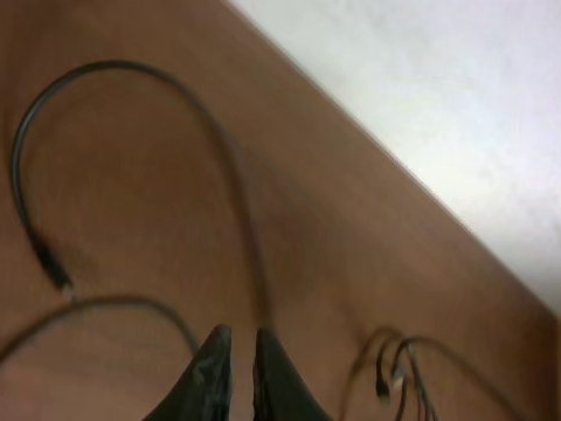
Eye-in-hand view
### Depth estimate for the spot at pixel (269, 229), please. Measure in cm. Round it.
It's 43 centimeters away.

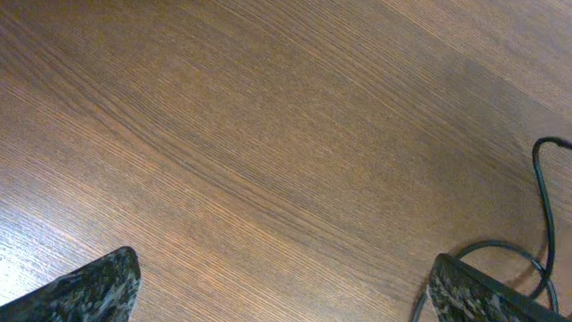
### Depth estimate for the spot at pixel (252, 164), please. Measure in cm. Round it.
It's 30 centimeters away.

